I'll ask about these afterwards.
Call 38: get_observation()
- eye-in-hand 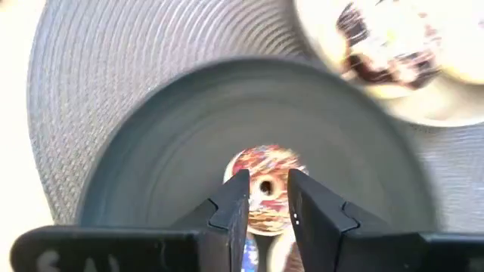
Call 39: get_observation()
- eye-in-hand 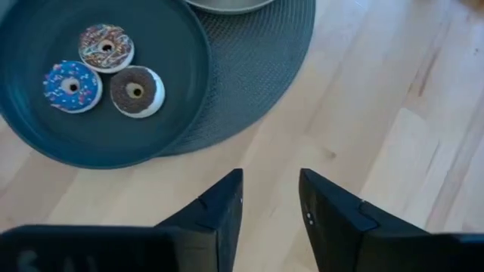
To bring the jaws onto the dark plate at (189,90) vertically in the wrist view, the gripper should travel 0.015 m up.
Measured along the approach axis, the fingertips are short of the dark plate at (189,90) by 0.163 m.
